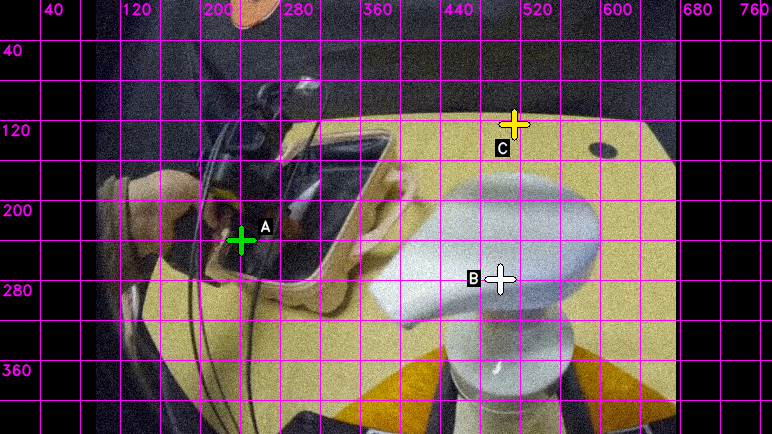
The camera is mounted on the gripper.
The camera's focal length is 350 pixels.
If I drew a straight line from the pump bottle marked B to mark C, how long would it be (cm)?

66 cm.

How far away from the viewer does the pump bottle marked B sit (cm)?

6 cm.

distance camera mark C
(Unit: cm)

63 cm.

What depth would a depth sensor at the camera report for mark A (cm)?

49 cm.

